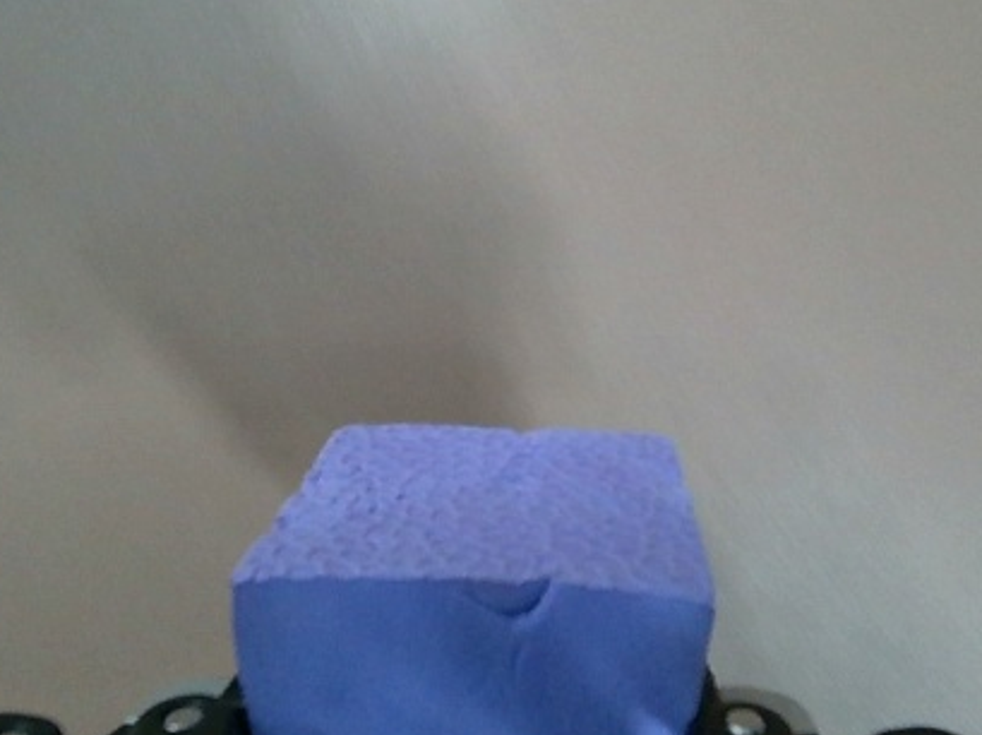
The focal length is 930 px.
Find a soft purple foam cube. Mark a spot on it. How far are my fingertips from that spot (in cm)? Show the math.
Where the fingertips would meet: at (489, 667), depth ≈ 16.4 cm
Soft purple foam cube: at (474, 606), depth ≈ 11.2 cm
Ahead = object depth - fingertip depth = 11.2 - 16.4 = -5.2 cm
Right of the fingertips ≈ 0.1 cm
Down from the fingertips ≈ -2.7 cm
Total distance = √(ahead² + right² + down²) = √((-5.2)² + 0.1² + (-2.7)²) = 5.9 cm
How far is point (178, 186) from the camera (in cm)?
22.6
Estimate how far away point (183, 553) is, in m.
0.237
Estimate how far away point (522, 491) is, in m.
0.140
